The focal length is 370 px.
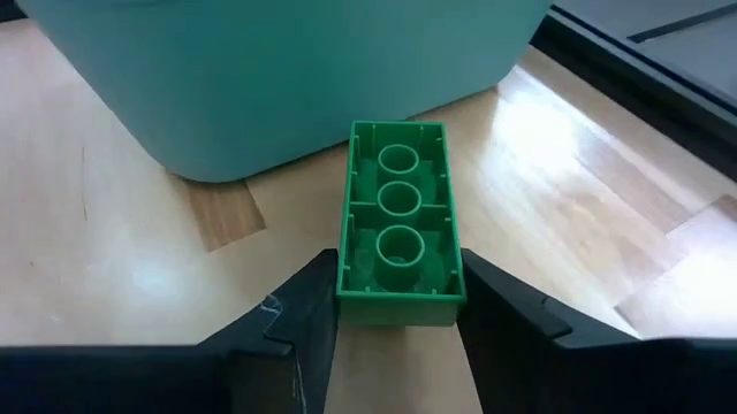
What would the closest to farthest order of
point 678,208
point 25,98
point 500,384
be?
point 500,384, point 678,208, point 25,98

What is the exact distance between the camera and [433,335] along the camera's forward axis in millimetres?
117

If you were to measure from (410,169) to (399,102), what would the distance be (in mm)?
50

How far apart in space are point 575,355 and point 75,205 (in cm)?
16.6

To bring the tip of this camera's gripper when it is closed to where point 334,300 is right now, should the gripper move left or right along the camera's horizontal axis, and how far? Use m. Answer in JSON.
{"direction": "left", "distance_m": 0.018}

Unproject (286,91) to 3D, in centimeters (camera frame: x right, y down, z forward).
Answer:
(-2.5, -3.5, 11.7)

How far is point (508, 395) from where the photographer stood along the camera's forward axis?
0.073m

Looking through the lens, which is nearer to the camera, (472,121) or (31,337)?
(31,337)

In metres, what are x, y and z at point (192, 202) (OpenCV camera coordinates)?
(-0.066, 0.000, 0.143)

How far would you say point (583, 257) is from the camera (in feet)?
0.449

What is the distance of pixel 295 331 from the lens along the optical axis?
0.200 ft

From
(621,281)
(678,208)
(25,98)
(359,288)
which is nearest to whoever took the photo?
(359,288)

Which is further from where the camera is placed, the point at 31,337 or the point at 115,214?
the point at 115,214

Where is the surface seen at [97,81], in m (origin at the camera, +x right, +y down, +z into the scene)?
(-0.074, -0.034, 0.102)

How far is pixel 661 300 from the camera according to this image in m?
0.128

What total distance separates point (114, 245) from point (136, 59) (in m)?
0.071

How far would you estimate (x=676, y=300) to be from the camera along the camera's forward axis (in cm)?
12.8

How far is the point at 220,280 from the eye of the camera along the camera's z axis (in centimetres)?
12.4

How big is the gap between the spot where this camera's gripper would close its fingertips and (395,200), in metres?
0.021

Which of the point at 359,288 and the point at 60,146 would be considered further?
the point at 60,146

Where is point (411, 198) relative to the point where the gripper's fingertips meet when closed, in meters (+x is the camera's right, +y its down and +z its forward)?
(0.003, -0.020, 0.003)

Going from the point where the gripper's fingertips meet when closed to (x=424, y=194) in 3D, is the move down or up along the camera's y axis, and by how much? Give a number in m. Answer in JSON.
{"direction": "up", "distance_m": 0.021}

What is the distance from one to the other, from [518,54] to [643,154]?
0.244 ft

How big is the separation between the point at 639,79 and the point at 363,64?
14.7 cm

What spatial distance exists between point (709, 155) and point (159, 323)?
9.26 inches

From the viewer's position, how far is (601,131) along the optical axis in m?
0.180

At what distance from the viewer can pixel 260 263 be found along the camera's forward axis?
0.422 feet
